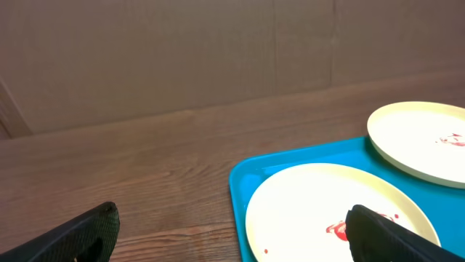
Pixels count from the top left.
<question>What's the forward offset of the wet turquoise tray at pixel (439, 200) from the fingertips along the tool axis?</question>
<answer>About 143mm, forward only.</answer>
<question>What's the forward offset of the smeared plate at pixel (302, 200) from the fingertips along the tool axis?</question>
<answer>About 160mm, forward only.</answer>
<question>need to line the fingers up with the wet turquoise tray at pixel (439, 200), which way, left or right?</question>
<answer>I'd say right.</answer>
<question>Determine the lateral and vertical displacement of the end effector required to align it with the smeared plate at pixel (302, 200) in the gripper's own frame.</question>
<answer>It's 88mm right and 138mm down in the gripper's frame.</answer>
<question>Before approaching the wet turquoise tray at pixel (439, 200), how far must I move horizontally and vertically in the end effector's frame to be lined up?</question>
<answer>It's 245mm right and 123mm down.</answer>
